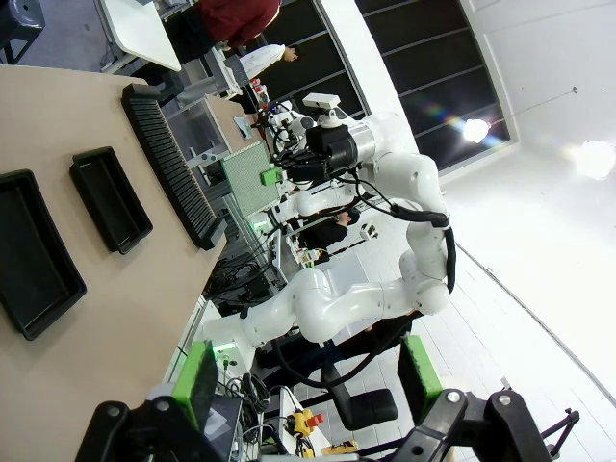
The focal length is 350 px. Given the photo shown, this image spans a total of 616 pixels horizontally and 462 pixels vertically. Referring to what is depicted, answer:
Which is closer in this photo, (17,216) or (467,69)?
(17,216)

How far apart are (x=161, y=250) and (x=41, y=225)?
13.51 inches

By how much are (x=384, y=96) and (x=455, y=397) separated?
5043 millimetres

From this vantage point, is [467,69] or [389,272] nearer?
[389,272]

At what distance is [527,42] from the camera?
329.6 centimetres

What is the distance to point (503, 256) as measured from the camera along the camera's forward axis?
3065mm

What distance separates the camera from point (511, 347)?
2.226 m

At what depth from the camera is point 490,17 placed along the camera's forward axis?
3701 millimetres

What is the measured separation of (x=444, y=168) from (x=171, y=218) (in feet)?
15.869

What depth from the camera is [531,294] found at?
251.3 centimetres

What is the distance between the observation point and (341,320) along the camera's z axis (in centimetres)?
90.9

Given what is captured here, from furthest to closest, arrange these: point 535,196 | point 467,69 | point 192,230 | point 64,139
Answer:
point 467,69
point 535,196
point 192,230
point 64,139

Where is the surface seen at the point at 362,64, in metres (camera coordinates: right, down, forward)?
(0.761, -2.398, 4.444)

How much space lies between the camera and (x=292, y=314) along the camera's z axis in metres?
0.979

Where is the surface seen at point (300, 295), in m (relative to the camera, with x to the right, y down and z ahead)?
(-0.020, 0.164, 0.958)

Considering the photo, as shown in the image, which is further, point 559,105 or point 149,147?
point 559,105

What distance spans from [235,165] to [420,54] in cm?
489.6

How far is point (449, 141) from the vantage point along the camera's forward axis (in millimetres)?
4782

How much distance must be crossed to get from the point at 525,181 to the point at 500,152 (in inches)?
40.50

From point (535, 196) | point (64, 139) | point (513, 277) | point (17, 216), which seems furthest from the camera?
point (535, 196)

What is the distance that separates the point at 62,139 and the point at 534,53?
188.76 inches

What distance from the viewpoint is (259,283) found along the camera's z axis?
2.473 metres

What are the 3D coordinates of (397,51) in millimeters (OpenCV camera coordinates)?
(1266, -2625, 4369)
